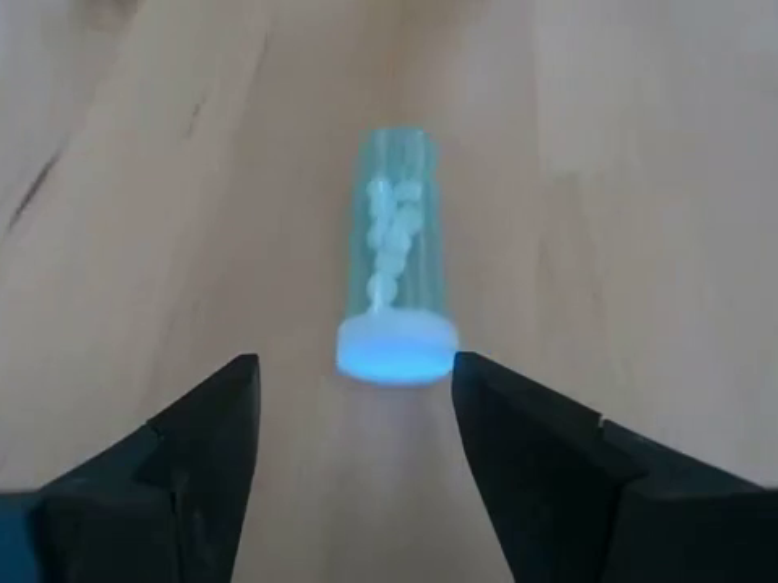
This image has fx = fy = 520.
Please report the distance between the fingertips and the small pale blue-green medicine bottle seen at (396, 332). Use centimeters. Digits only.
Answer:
1.2
